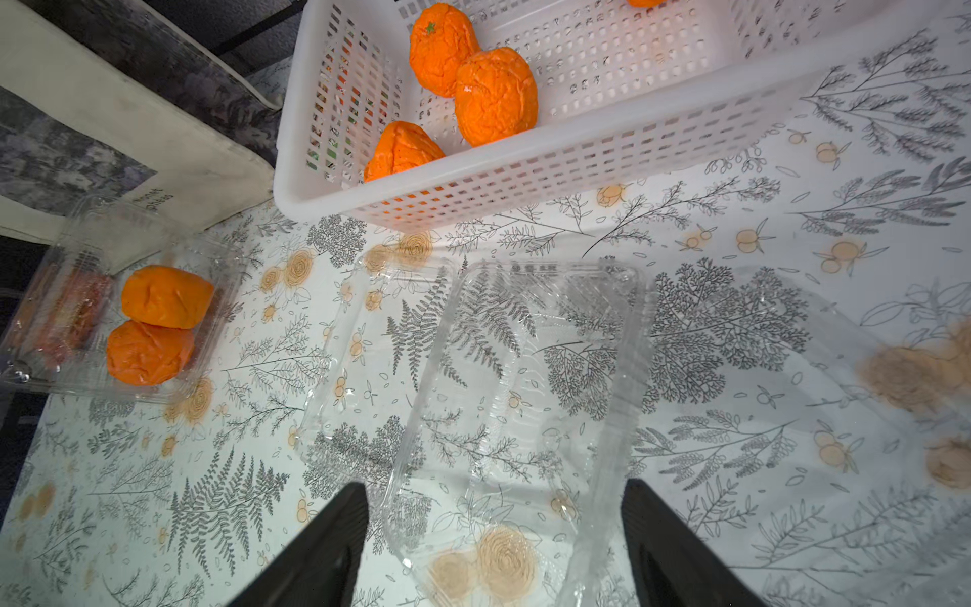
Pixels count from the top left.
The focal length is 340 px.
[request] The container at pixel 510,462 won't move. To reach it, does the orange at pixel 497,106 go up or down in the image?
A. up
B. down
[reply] B
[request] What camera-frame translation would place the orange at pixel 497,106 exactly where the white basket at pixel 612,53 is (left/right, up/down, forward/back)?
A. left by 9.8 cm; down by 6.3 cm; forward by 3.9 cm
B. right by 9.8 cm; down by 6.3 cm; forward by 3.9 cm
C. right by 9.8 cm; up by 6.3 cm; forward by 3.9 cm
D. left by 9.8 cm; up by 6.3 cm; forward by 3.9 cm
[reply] C
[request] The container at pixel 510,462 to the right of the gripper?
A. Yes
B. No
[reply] A
